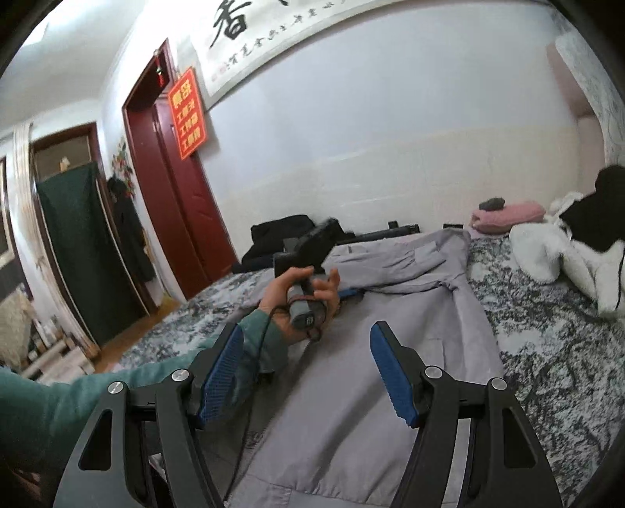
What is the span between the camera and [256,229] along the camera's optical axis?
1033mm

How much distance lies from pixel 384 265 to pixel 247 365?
351 mm

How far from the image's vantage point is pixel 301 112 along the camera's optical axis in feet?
2.600

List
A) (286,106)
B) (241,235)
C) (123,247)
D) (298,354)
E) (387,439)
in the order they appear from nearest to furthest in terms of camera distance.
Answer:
(387,439) < (298,354) < (286,106) < (241,235) < (123,247)

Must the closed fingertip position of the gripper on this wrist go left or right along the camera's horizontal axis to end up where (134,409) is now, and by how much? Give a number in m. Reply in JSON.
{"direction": "left", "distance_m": 0.061}

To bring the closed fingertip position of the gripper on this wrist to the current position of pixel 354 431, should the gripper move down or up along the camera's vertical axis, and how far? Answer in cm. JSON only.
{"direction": "down", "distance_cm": 12.7}

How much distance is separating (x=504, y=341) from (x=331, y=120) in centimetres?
83.0

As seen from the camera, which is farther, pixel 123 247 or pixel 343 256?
pixel 123 247

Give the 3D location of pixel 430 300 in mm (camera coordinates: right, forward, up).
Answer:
(191, 338, -56)

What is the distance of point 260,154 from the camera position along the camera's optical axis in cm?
96.3

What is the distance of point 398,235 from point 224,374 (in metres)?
0.770

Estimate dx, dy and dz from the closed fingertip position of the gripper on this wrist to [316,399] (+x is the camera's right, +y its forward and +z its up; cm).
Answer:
(0.9, 12.0, -12.0)

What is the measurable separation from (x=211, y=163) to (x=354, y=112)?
799mm

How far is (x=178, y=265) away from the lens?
1.885 meters

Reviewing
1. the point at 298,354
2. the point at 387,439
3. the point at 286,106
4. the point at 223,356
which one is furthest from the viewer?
the point at 286,106

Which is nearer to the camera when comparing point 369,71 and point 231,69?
point 369,71

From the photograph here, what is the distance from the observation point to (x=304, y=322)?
0.282 m

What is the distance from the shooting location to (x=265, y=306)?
0.293m

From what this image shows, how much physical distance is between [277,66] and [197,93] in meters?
0.511

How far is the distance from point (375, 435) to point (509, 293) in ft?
1.063

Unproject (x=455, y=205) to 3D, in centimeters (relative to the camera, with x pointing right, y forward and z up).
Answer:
(48.2, 66.1, 19.2)

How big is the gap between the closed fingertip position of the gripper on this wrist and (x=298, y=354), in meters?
0.243

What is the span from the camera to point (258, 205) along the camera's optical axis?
1.084 metres

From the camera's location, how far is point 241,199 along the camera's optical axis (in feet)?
3.681

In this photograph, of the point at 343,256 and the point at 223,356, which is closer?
the point at 223,356

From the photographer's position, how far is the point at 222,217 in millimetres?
1240

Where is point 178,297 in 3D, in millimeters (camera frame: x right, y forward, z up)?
(-1170, 1955, -296)
